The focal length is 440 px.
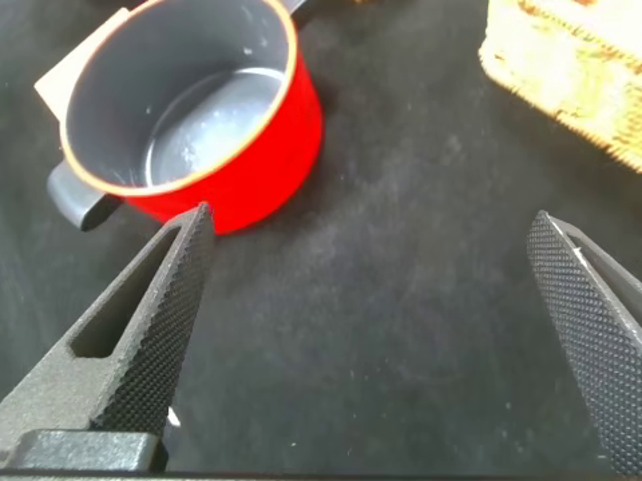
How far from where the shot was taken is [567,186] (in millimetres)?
226

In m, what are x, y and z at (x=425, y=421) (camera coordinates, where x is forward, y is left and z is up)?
(0.203, -0.050, -0.086)

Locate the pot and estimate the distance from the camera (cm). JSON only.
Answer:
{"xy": [186, 114], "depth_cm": 32.6}

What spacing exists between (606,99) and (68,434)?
244 millimetres

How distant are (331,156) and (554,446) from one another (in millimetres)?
195

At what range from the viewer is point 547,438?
0.613 feet

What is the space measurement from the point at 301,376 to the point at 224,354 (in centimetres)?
4.8

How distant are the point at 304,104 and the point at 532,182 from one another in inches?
5.24

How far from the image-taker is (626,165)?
22.1 cm

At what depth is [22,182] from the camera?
34.7cm

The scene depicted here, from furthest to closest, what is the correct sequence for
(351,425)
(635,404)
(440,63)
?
(440,63) > (351,425) > (635,404)

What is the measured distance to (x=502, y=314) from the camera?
212 millimetres

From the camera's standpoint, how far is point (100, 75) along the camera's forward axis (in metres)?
0.280

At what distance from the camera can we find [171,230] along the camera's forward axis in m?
0.112

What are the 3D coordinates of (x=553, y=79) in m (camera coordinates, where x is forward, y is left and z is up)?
(0.224, -0.123, 0.085)

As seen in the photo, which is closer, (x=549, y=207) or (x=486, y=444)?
(x=486, y=444)

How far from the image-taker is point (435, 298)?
22.4 centimetres

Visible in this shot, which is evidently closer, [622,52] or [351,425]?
[622,52]
